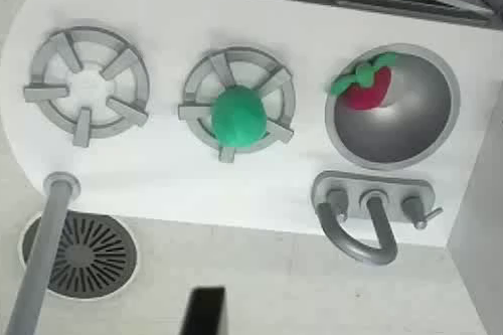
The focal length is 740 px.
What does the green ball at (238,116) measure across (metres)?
0.06
